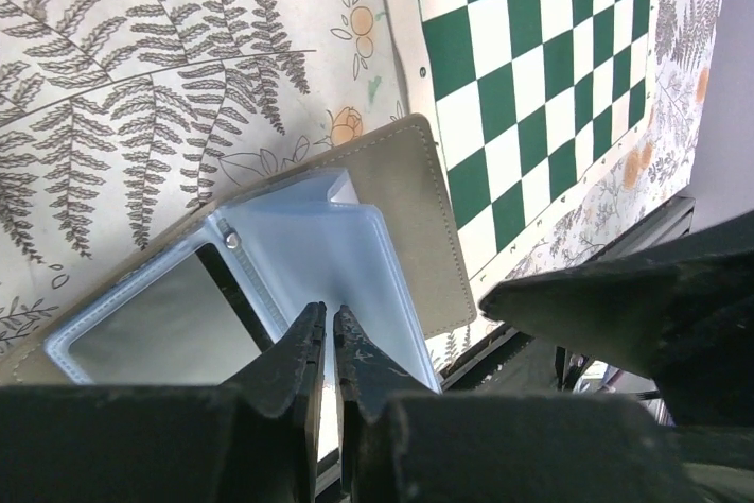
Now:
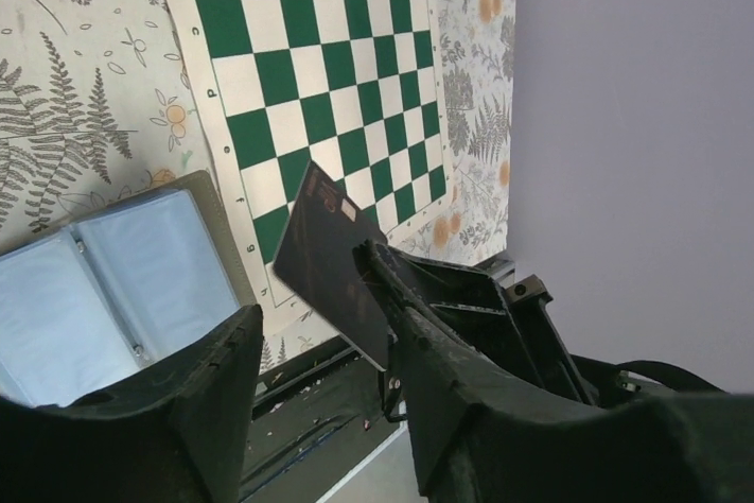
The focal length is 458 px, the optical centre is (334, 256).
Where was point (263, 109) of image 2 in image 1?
[465, 8]
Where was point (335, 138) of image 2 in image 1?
[541, 47]
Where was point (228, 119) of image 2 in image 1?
[425, 25]
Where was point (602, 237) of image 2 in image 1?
out of view
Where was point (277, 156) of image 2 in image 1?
[477, 78]
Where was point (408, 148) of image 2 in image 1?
[614, 56]
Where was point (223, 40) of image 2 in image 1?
out of view
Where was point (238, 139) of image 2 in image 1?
[435, 56]
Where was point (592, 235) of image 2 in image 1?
out of view
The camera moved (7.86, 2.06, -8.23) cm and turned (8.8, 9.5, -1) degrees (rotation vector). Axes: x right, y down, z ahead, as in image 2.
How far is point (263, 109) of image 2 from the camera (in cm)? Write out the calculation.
Same point in image 1: (465, 8)
Lens distortion: small
With the camera's turn undone = (465, 8) rotated by (-8.8, -9.5, 1) degrees = (383, 100)
Parallax in x = 383 - 263 = 120 px
Pixels from centre = 383 - 334 = 49 px
Depth = (focal length * move right - pixels from centre * move ahead) / parallax = (458 * 7.86 - 49 * (-8.23)) / 120 = (3599.88 - (-403.27)) / 120 = 4003.15 / 120 = 33.4 cm
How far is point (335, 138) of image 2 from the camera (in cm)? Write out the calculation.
Same point in image 1: (541, 47)
Lens distortion: small
With the camera's turn undone = (541, 47) rotated by (-8.8, -9.5, 1) degrees = (450, 139)
Parallax in x = 450 - 335 = 115 px
Pixels from centre = 450 - 334 = 116 px
Depth = (focal length * move right - pixels from centre * move ahead) / parallax = (458 * 7.86 - 116 * (-8.23)) / 115 = (3599.88 - (-954.68)) / 115 = 4554.56 / 115 = 39.6 cm
